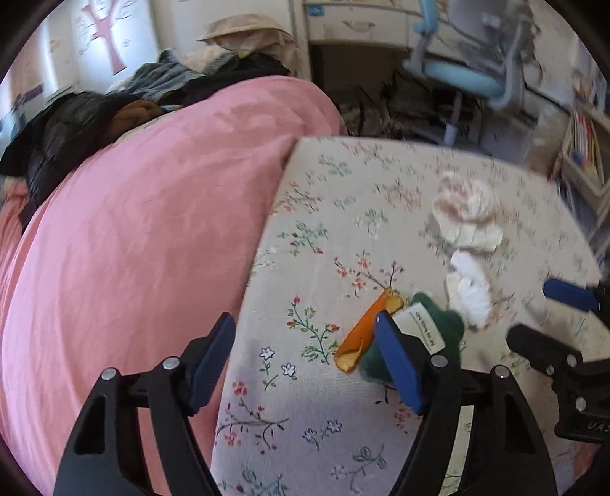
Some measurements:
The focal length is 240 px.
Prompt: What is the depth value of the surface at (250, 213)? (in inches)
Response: 8.2 inches.

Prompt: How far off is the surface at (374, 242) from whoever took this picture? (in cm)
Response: 19.4 centimeters.

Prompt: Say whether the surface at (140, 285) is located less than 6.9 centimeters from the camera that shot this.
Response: No.

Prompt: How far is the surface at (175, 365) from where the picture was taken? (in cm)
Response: 6.9 centimeters.

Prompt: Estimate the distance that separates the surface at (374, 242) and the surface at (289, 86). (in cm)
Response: 43.8 centimeters.

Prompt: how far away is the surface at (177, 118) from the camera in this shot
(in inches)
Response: 12.5 inches.

